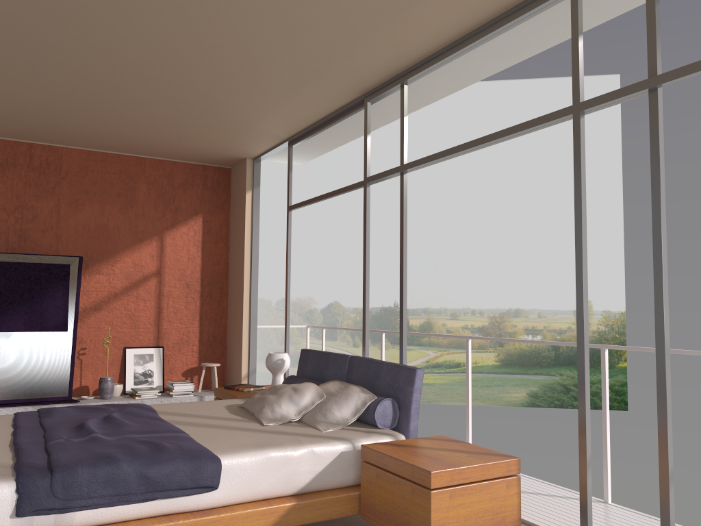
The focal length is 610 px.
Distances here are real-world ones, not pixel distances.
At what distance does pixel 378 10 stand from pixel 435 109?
2131 centimetres

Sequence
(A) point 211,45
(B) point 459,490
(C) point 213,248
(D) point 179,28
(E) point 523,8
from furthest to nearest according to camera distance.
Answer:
(C) point 213,248 → (A) point 211,45 → (D) point 179,28 → (E) point 523,8 → (B) point 459,490

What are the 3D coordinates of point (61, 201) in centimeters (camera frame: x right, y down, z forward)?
(-332, -71, 699)

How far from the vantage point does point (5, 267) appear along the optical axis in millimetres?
6328

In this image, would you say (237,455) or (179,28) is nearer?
(237,455)

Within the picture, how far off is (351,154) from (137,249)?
18104mm

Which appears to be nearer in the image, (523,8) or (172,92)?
(523,8)

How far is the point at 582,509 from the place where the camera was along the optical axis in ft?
10.3

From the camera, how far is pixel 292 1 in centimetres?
368

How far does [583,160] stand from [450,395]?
2108 cm

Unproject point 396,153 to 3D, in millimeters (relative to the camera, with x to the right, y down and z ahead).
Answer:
(1863, -4402, 24476)

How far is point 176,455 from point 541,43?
11.6ft

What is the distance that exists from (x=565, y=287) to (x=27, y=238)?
789 inches

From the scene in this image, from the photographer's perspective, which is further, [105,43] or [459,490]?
[105,43]

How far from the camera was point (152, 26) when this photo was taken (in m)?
4.03

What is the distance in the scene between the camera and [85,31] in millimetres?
4110

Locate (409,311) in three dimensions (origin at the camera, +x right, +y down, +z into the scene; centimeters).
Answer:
(231, 190, 2391)

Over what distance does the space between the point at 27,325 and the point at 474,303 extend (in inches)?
749

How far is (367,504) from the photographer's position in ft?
10.6

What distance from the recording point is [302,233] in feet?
81.6

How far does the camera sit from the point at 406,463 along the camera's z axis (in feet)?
9.63

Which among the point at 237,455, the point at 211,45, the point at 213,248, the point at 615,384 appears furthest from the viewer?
the point at 615,384

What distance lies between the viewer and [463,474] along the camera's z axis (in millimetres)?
2861
